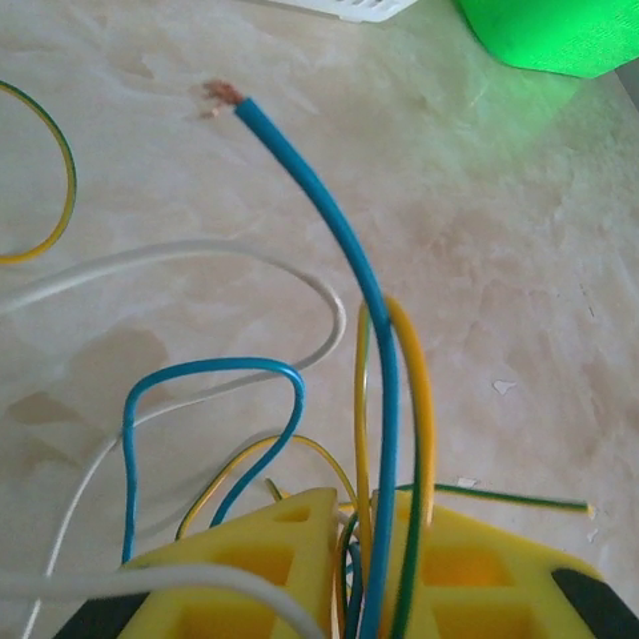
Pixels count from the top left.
The side-to-side move that centers the gripper on the bright green basket at pixel (582, 39) is 0.144 metres to the right.
The TCP, moving up or down in the tool frame to center on the bright green basket at pixel (582, 39), needs to go 0.090 metres up.
